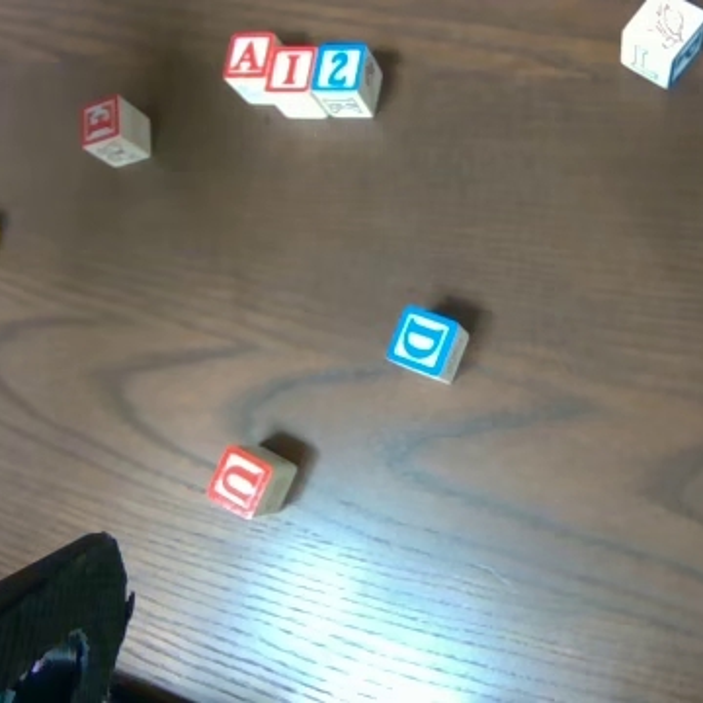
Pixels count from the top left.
how much further does the gripper need to advance to be level with the block near (114,124)
Measure in inches. Round it. Leave out the unit.
13
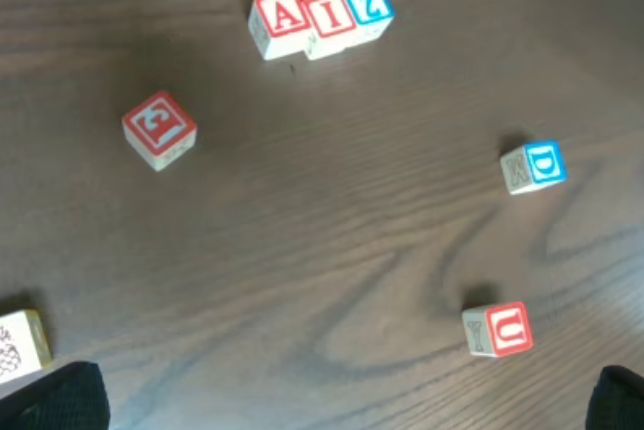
how much further does the gripper need to advance to be level with the block near (2,348)
Measure in inches. Round it. Leave out the unit.
5
